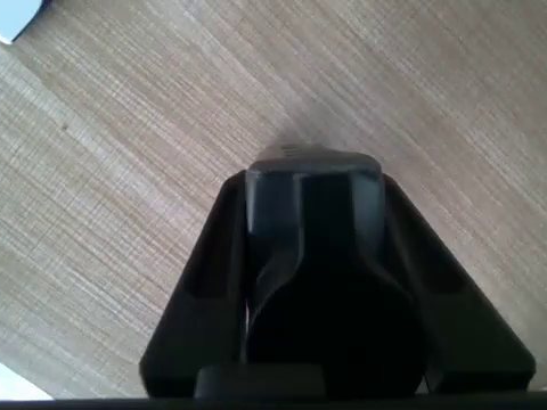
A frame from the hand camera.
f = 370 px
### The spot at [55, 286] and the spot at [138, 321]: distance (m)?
0.044

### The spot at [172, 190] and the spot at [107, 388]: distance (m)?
0.111

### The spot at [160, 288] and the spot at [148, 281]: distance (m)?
0.007

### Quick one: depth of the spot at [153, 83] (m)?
0.168

